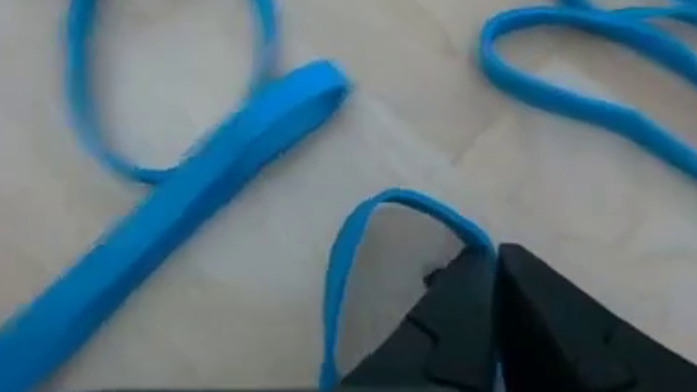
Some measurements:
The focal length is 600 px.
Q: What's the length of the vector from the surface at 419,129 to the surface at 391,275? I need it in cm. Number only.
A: 2.9
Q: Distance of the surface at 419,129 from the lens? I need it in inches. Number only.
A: 4.6
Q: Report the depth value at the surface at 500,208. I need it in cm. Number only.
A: 11.2
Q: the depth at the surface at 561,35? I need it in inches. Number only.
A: 4.7
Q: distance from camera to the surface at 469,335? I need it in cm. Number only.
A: 6.9
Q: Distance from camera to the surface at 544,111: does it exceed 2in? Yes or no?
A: yes
